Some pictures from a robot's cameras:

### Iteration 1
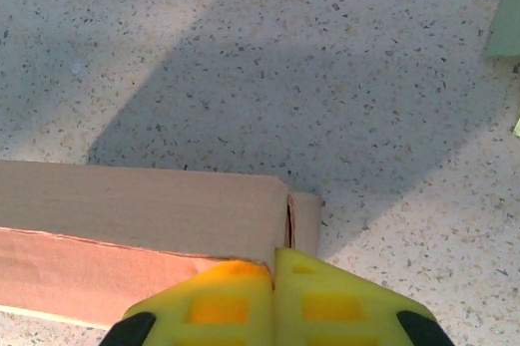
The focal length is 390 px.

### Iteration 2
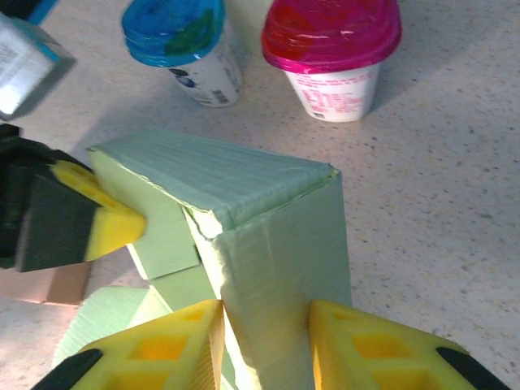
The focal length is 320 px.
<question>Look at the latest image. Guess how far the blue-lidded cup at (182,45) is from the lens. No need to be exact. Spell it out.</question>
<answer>two hundred sixty-six millimetres</answer>
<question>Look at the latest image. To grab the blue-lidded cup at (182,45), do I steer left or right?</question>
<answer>left</answer>
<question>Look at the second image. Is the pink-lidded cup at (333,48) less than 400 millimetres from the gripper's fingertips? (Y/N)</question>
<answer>Y</answer>
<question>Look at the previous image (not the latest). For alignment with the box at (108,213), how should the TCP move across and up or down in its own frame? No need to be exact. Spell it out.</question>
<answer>left forty-five millimetres and up four millimetres</answer>
